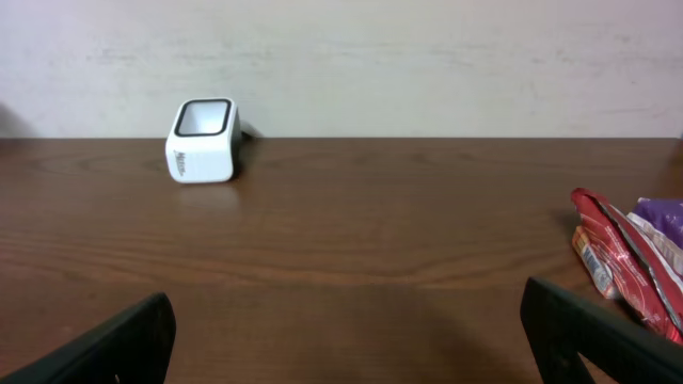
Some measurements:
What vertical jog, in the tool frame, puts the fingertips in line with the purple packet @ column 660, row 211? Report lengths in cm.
Down 8.2 centimeters.

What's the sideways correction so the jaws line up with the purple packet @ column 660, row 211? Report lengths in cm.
Right 30.3 centimeters.

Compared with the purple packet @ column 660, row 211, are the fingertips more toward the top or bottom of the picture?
Bottom.

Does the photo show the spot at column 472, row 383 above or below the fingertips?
Below.

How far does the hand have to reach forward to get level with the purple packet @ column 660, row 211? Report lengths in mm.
218 millimeters.

